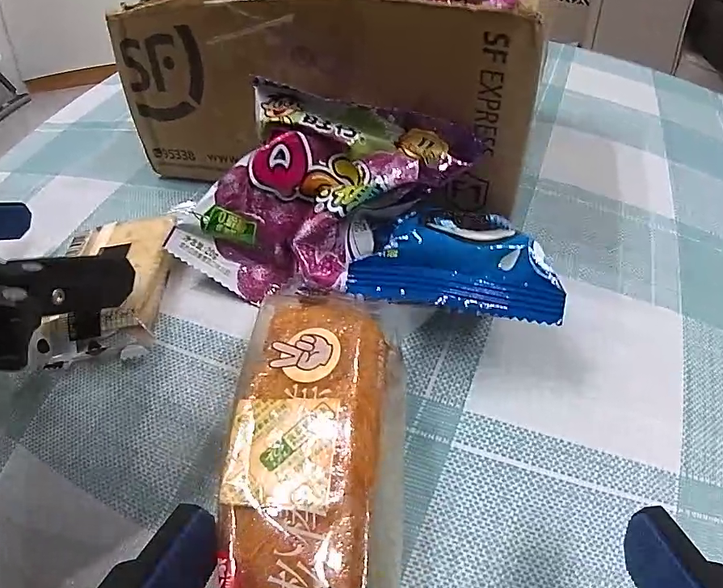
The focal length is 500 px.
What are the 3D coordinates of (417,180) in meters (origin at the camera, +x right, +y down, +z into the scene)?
(0.019, -0.041, 0.173)

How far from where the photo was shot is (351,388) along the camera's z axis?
123 millimetres

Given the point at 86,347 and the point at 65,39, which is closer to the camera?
the point at 86,347

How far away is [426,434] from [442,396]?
0.047ft

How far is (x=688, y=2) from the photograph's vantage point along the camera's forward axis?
0.72 m

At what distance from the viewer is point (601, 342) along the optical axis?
0.16 meters

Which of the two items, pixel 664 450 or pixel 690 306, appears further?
pixel 690 306

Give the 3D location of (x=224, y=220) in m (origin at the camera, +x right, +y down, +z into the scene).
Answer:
(-0.052, -0.029, 0.183)

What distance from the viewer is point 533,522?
0.395ft

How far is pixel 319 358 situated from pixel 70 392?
0.10m

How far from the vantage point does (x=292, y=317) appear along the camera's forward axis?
14.3 centimetres

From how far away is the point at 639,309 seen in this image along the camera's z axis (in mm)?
172

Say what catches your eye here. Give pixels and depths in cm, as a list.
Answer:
- orange bun pack [308, 477]: 10.7 cm
- box [317, 81]: 17.9 cm
- blue pack [456, 267]: 14.7 cm

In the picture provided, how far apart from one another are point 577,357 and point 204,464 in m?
0.13

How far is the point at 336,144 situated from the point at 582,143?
0.17m

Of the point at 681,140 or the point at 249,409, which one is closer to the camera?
the point at 249,409

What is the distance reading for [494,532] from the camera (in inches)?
4.71

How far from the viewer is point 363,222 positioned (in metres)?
0.18
